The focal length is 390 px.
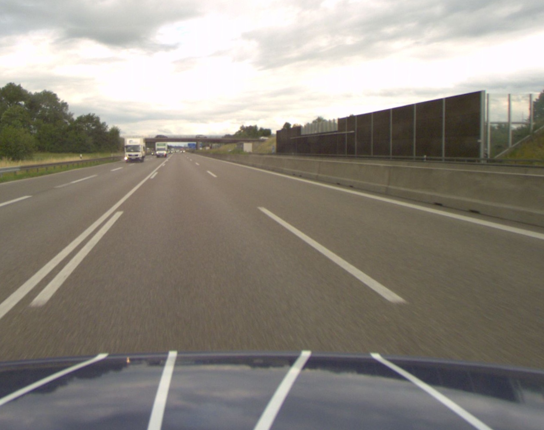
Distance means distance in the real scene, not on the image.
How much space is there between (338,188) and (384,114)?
43419mm

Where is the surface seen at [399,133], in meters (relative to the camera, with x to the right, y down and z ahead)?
(14.92, -10.33, 53.20)

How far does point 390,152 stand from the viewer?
55473mm

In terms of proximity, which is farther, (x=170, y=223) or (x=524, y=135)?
(x=524, y=135)

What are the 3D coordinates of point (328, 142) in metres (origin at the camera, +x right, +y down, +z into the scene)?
(9.46, -13.40, 75.34)

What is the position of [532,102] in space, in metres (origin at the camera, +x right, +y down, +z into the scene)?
(23.62, -11.08, 43.36)

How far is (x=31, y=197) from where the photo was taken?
13054 millimetres

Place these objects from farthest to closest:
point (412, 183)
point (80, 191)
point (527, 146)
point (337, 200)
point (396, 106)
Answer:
point (396, 106) > point (527, 146) > point (80, 191) > point (337, 200) > point (412, 183)

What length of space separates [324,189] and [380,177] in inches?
97.1

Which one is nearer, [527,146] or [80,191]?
[80,191]

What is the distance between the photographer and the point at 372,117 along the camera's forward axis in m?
59.5

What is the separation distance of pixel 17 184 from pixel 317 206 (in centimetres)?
1536

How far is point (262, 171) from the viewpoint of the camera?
86.7ft

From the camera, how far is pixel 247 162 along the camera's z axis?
3687 cm

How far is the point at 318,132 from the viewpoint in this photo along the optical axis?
3160 inches

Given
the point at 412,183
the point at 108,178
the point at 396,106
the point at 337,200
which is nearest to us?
the point at 412,183

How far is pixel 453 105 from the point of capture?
43.7m

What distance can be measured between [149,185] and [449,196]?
1186cm

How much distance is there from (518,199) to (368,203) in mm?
3824

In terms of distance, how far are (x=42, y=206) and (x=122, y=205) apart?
8.26ft

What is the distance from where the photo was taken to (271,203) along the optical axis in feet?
39.2

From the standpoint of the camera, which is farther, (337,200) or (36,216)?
(337,200)

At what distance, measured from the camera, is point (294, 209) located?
11.0 m
